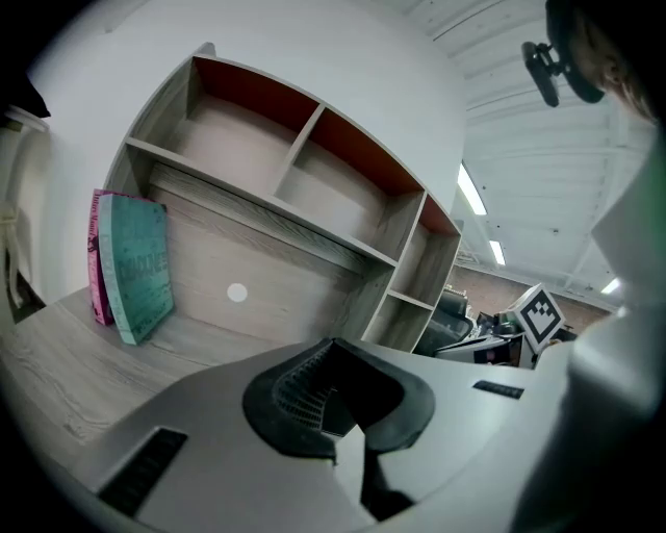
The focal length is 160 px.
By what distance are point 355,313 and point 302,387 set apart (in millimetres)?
362

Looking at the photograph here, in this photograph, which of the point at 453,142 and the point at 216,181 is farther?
the point at 453,142

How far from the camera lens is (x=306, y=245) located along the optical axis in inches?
15.21

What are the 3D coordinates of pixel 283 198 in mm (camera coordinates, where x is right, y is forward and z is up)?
(-115, 353, 160)

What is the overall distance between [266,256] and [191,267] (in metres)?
0.188

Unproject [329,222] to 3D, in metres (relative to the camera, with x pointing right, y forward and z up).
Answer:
(-0.006, 0.408, 0.113)

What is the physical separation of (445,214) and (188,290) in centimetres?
73.1

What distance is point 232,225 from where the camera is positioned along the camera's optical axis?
1.054 feet

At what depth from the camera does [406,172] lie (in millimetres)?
317

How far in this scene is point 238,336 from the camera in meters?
0.360

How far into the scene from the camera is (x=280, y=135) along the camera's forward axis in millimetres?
312

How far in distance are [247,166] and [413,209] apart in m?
0.416

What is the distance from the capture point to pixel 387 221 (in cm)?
43.5

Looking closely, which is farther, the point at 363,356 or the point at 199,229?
the point at 199,229

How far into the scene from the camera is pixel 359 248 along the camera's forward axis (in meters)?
0.322

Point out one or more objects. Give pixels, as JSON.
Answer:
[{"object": "teal book", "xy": [138, 264]}]

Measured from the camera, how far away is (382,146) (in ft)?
0.907

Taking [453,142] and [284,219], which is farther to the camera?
[453,142]
